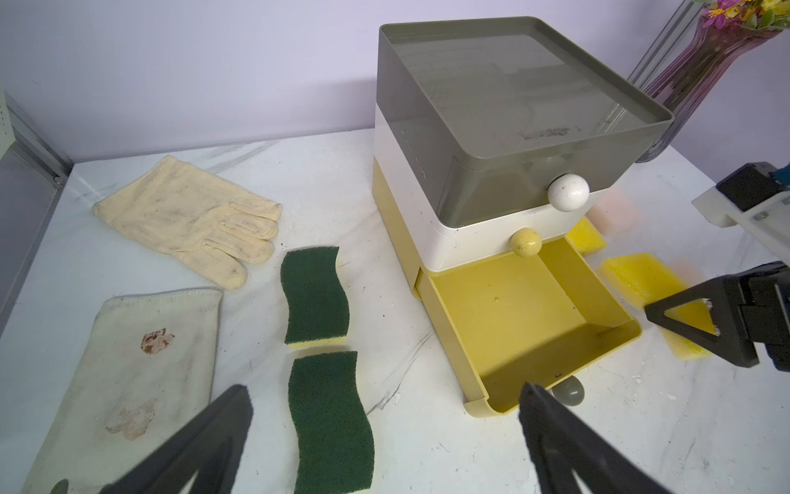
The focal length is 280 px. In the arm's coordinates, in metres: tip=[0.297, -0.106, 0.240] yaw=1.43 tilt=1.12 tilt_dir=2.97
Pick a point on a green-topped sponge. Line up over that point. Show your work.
Green-topped sponge: at (308, 275)
Spot straight below the gripper: (372, 444)
Gap right in the picture ≈ -0.084 m
Gap up in the picture ≈ 0.161 m
Picture right, in the arm's axes = (cos(yaw), sin(yaw)) = (cos(1.43), sin(1.43)) = (0.140, 0.990)
Picture up, in the arm's axes = (-sin(yaw), cos(yaw)) = (-0.990, 0.140)
Move = gap right × picture right + gap up × picture up = -0.084 × (0.140, 0.990) + 0.161 × (-0.990, 0.140) = (-0.171, -0.061) m
New position = tip + move = (0.297, -0.106) + (-0.171, -0.061) = (0.126, -0.167) m
Length of the move = √((-0.171)² + (-0.061)²) = 0.182 m
Lined up already (within 0.02 m)? 0.182 ≥ 0.02, so no
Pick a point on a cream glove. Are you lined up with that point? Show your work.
Cream glove: at (190, 215)
Spot straight below the gripper: (372, 444)
Gap right in the picture ≈ -0.267 m
Gap up in the picture ≈ 0.252 m
Picture right, in the arm's axes = (cos(yaw), sin(yaw)) = (cos(1.43), sin(1.43)) = (0.140, 0.990)
Picture up, in the arm's axes = (-sin(yaw), cos(yaw)) = (-0.990, 0.140)
Move = gap right × picture right + gap up × picture up = -0.267 × (0.140, 0.990) + 0.252 × (-0.990, 0.140) = (-0.287, -0.229) m
New position = tip + move = (0.297, -0.106) + (-0.287, -0.229) = (0.010, -0.335) m
Length of the move = √((-0.287)² + (-0.229)²) = 0.367 m
Lined up (within 0.02 m)? 0.367 ≥ 0.02, so no
